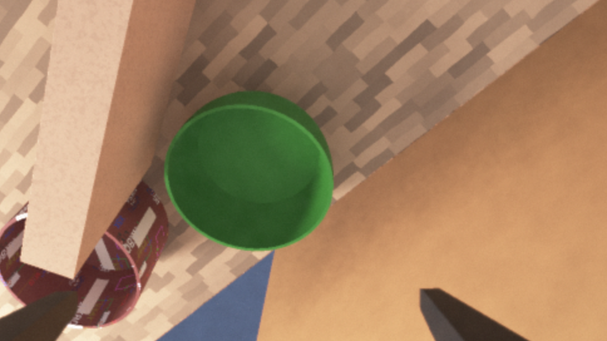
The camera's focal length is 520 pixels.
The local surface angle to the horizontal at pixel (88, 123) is 0°.
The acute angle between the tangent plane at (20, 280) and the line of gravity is 0°.
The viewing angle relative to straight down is 31°.
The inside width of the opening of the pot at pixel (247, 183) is 4.9 inches.
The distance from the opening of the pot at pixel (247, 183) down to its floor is 2.0 inches.
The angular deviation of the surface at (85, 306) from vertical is 0°.
